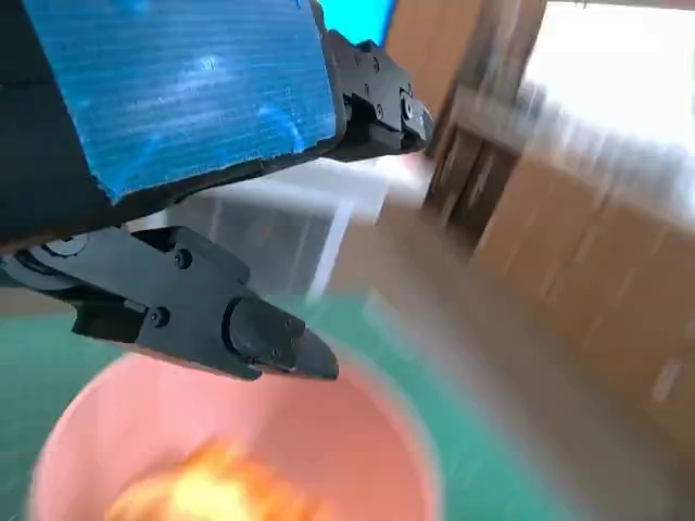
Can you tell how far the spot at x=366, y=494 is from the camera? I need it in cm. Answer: Around 28.6 centimetres.
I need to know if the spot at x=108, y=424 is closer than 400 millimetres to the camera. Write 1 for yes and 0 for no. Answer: 1
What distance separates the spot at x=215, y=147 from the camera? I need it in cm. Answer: 6.2 centimetres from the camera.
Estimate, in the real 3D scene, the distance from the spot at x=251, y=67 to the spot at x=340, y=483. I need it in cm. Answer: approx 30.1 centimetres
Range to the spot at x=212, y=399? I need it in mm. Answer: It's roughly 299 millimetres from the lens.
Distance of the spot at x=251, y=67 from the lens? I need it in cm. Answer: Maybe 6.5 centimetres.
